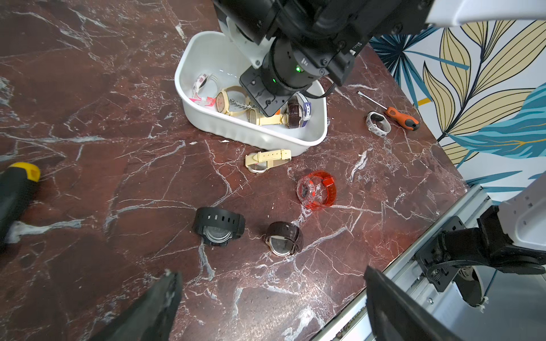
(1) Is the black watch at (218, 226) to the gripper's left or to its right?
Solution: It's left for the black watch at (218, 226).
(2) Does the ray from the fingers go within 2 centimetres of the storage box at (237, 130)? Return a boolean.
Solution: false
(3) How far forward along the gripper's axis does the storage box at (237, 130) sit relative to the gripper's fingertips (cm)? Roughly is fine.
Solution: Around 22 centimetres forward.
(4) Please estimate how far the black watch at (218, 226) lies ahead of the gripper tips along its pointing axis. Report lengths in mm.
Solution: Close to 97 millimetres.
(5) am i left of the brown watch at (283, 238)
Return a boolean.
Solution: true
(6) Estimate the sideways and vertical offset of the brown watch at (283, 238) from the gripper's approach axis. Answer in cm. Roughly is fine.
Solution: Move the gripper 2 centimetres right and 11 centimetres down.
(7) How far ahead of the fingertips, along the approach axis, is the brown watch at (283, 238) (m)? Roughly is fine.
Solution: Around 0.13 metres forward.
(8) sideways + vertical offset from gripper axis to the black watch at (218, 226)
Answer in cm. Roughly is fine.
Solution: In the gripper frame, pointing the fingers straight at the black watch at (218, 226) calls for a shift of 6 centimetres left and 6 centimetres down.
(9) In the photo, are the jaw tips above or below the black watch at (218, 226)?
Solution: The jaw tips appear below the black watch at (218, 226) in the photo.
